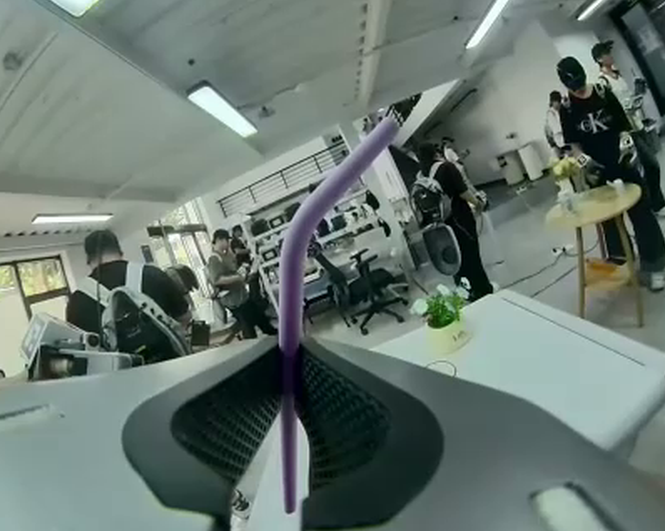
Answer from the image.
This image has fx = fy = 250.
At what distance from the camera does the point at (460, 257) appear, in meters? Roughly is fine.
Roughly 1.99 m.
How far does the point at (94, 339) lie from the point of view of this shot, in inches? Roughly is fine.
Roughly 9 in.
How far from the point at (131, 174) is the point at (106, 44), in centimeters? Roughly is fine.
Roughly 233 cm.
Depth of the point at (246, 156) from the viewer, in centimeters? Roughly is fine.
Roughly 384 cm.
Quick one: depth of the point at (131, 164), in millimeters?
Roughly 2414 mm.
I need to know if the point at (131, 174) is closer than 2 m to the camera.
No.
